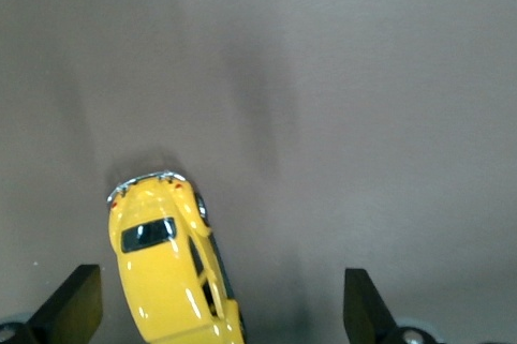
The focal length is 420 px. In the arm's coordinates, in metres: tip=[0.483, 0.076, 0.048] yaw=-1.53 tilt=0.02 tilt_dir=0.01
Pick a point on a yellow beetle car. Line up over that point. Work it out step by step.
Yellow beetle car: at (174, 279)
Going straight down, the gripper lands at: (232, 229)
Error right in the picture ≈ -0.025 m
Error up in the picture ≈ -0.012 m
Picture right, in the arm's axes = (cos(yaw), sin(yaw)) = (cos(-1.53), sin(-1.53)) = (0.041, -0.999)
Picture up, in the arm's axes = (-sin(yaw), cos(yaw)) = (0.999, 0.041)
Move = error right × picture right + error up × picture up = -0.025 × (0.041, -0.999) + (-0.012) × (0.999, 0.041) = (-0.013, 0.024) m
Target = tip + move = (0.483, 0.076) + (-0.013, 0.024) = (0.470, 0.100) m
Distance to move = √((-0.013)² + 0.024²) = 0.027 m
Lined up already (within 0.02 m)? 0.027 ≥ 0.02, so no
